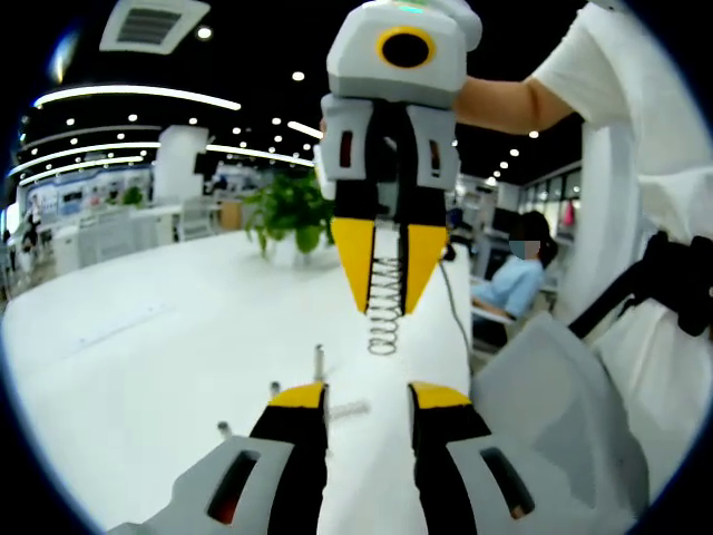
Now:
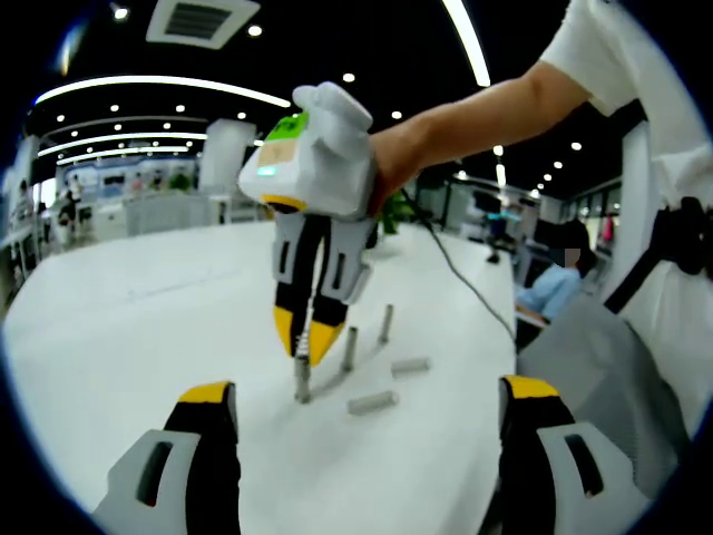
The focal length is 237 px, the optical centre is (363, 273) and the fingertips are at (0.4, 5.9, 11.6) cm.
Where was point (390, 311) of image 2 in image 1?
[320, 352]
